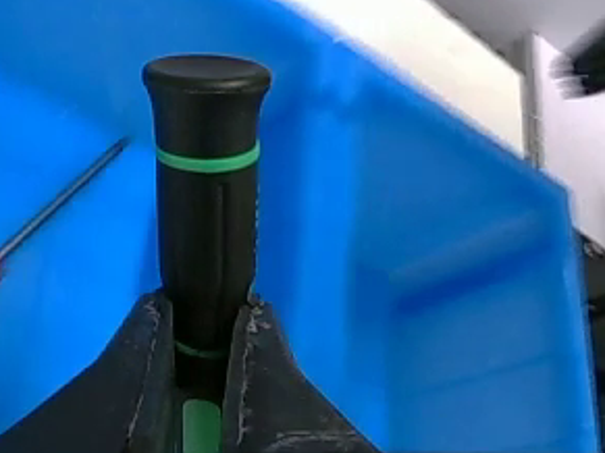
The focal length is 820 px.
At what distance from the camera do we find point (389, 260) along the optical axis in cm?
45.3

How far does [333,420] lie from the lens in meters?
0.09

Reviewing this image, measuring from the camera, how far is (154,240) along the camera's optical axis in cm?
36.3

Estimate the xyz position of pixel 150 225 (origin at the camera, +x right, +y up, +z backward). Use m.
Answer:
(-0.069, 0.000, -0.365)

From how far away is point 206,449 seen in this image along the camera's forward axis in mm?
137

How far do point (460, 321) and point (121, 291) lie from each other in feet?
0.57

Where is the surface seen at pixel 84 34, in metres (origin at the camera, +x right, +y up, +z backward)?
(-0.088, 0.077, -0.322)

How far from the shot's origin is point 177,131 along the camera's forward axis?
12.4 cm

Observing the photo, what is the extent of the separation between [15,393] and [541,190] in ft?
0.83

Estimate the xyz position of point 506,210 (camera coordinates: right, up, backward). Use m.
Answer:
(0.098, 0.008, -0.406)

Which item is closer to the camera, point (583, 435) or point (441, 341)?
point (583, 435)

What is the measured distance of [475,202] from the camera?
1.326ft

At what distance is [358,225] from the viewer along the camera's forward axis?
0.43 meters

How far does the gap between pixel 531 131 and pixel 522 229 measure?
0.27 metres

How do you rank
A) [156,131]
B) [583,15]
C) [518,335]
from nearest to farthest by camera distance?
[156,131], [518,335], [583,15]

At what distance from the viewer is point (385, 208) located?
41.4 centimetres

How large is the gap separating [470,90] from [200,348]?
19.97 inches

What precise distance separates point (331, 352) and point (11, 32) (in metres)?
0.18

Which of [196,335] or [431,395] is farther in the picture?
[431,395]

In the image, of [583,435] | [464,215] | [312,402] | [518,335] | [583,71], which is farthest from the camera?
[464,215]

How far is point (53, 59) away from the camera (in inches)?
13.19

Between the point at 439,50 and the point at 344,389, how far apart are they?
0.29 m

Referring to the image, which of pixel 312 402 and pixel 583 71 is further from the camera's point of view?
pixel 583 71
